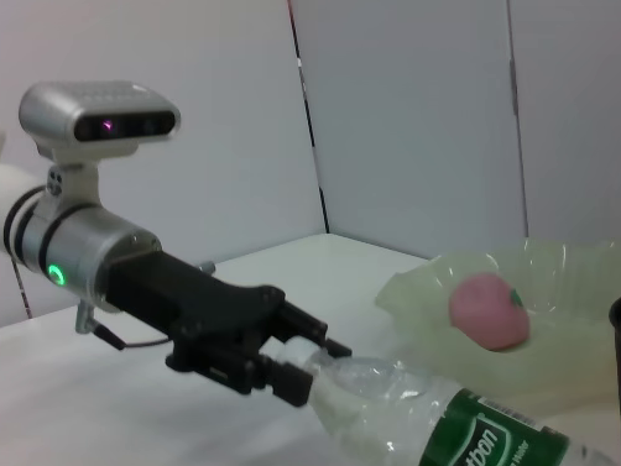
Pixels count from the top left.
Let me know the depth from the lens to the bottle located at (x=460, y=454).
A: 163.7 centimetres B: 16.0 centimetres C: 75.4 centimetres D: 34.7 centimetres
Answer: D
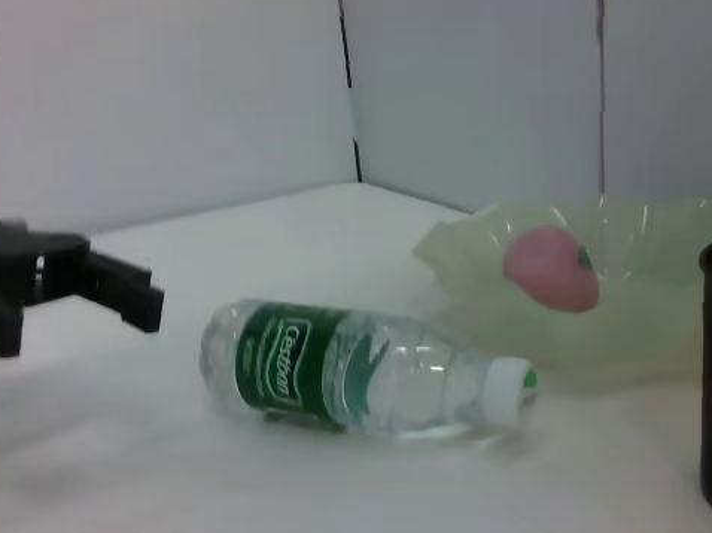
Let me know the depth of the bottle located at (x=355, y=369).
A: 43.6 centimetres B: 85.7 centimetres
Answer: A
